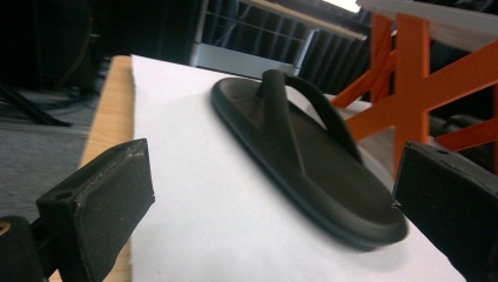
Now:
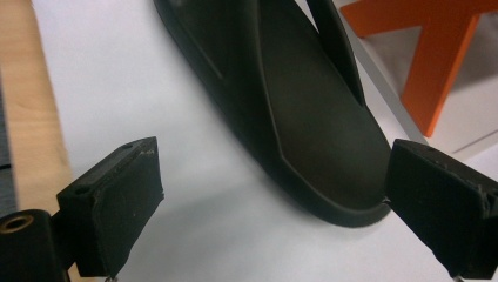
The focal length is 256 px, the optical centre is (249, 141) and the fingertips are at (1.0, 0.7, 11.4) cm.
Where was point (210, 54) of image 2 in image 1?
[251, 116]
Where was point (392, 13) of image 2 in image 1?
[374, 120]
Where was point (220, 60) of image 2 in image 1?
[257, 118]
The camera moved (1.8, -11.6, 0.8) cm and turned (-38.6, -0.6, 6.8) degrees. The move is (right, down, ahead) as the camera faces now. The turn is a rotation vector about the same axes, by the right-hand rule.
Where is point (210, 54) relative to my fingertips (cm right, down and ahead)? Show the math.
Match in image 1: (251, 116)
Lens distortion: small
Without the rotation = (251, 116) rotated by (38.6, 0.6, -6.8) degrees = (238, -107)
Parallax in y = -107 - 54 = -161 px
Pixels from centre = -107 - 141 = -248 px
Depth = (focal length * move down - pixels from centre * move ahead) / parallax = (256 * (-11.6) - (-248) * 0.8) / (-161) = (-2969.6 - (-198.4)) / (-161) = -2771.2 / (-161) = 17.2 cm
Right of the camera = (x - centre x) * depth / focal length = (210 - 249) * 17.2 / 256 = -2.6 cm
Down from the camera = (y - centre y) * depth / focal length = (54 - 141) * 17.2 / 256 = -5.8 cm
Offset = (right, down, depth) - fingertips = (-2.6, -5.8, 17.2) - (1.0, 0.7, 11.4) = (-3.6, -6.5, 5.8) cm
Between the fingers? no
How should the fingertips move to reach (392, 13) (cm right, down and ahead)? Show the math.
Match in image 1: (374, 120)
Lens distortion: small
Without the rotation = (374, 120) rotated by (38.6, 0.6, -6.8) degrees = (411, -126)
Parallax in y = -126 - 13 = -139 px
Pixels from centre = -126 - 141 = -267 px
Depth = (focal length * move down - pixels from centre * move ahead) / parallax = (256 * (-11.6) - (-267) * 0.8) / (-139) = (-2969.6 - (-213.6)) / (-139) = -2756 / (-139) = 19.8 cm
Right of the camera ≈ 11.2 cm
Down from the camera ≈ -10.0 cm
Offset = (right, down, depth) - fingertips = (11.2, -10.0, 19.8) - (1.0, 0.7, 11.4) = (10.2, -10.7, 8.4) cm
Between the fingers? no
